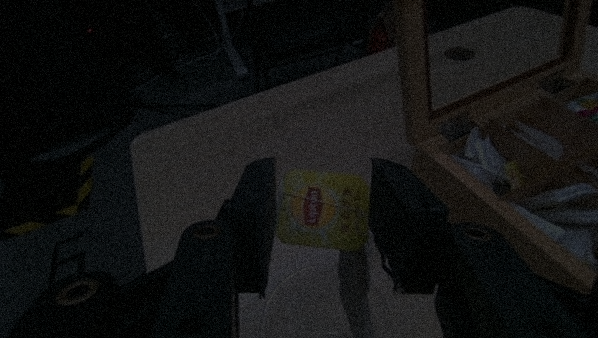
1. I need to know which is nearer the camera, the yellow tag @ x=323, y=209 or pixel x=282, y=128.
That's the yellow tag @ x=323, y=209.
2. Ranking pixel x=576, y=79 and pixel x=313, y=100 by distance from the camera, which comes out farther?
The farther one is pixel x=313, y=100.
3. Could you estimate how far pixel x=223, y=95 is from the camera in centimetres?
Maybe 170.1 centimetres.
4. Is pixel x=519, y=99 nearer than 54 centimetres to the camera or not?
yes
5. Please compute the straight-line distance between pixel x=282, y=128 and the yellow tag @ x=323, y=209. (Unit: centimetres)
Around 33.8 centimetres.
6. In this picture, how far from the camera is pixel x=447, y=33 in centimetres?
28.1 centimetres, roughly.
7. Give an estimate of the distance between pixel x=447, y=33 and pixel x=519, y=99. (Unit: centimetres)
Approximately 10.8 centimetres.
